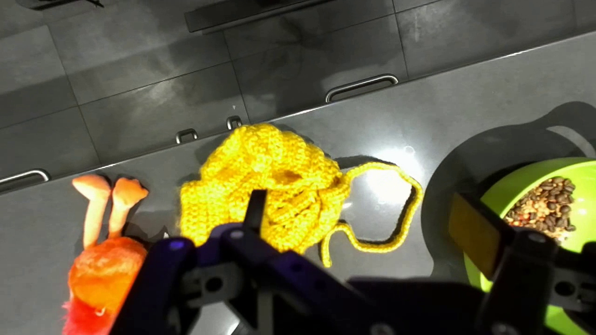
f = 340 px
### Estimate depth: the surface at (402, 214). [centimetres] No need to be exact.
Approximately 39 cm.

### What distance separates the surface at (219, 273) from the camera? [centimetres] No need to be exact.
Approximately 11 cm.

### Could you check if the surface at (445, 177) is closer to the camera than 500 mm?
Yes.

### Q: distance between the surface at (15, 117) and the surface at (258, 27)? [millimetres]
Approximately 992 mm.

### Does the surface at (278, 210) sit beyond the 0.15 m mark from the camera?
Yes.

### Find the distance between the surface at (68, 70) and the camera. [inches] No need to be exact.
Approximately 50 in.

